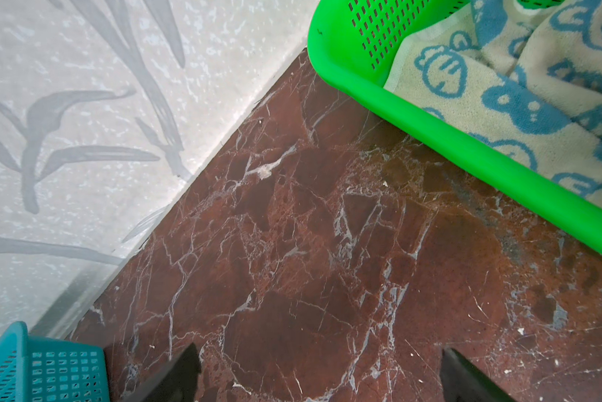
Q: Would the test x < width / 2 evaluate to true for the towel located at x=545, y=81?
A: No
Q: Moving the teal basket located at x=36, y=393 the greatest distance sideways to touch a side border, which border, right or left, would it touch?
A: Right
